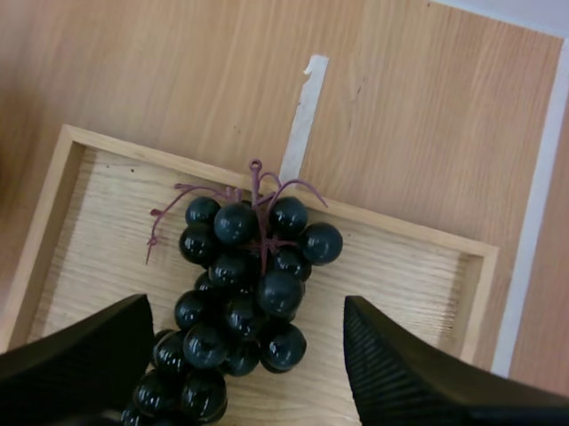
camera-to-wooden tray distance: 0.205 m.
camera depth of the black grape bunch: 0.178 m.
